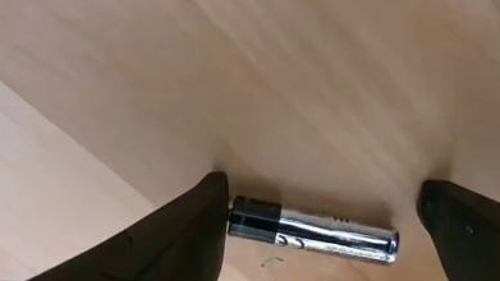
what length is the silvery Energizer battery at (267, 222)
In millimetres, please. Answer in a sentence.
Measured along its longest side, the silvery Energizer battery at (267, 222) is about 43 mm.
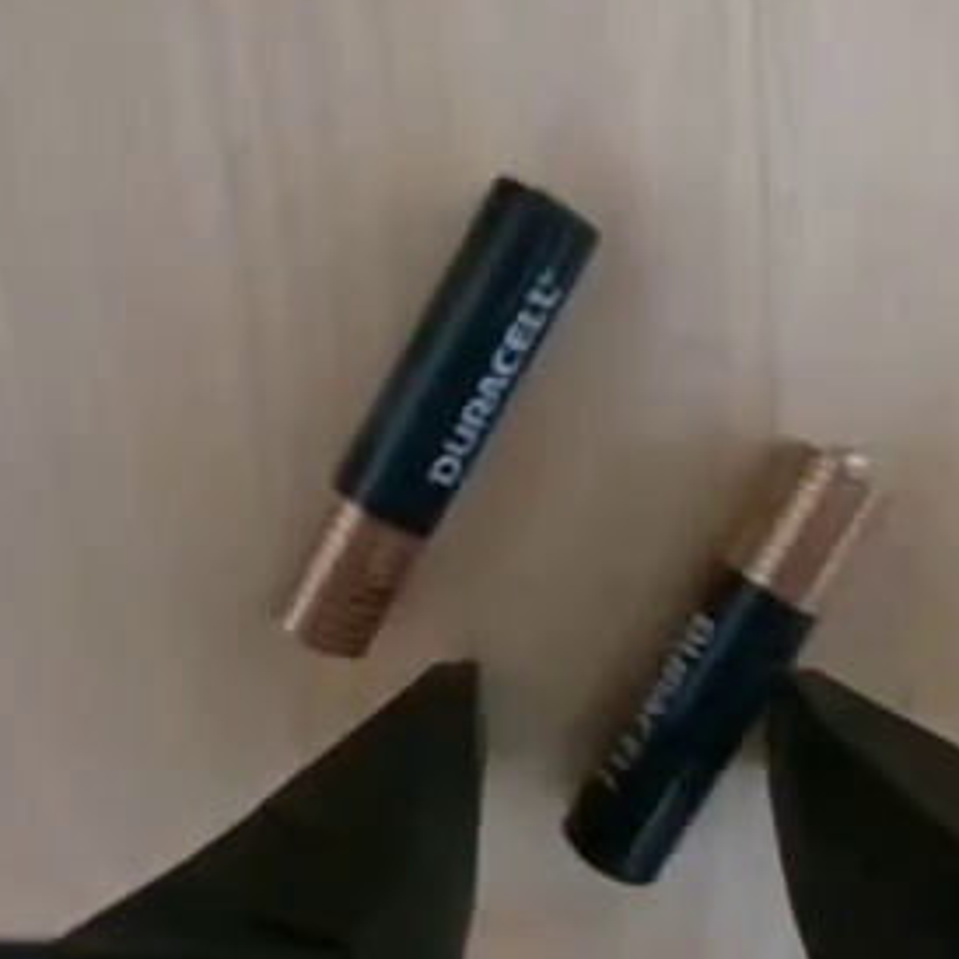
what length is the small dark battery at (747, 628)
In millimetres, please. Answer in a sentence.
Measured along its longest side, the small dark battery at (747, 628) is about 43 mm.
